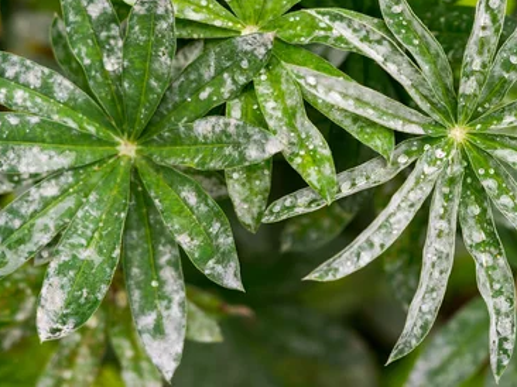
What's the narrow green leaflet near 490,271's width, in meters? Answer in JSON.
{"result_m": 0.010}

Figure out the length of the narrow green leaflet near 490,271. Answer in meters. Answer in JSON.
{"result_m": 0.063}

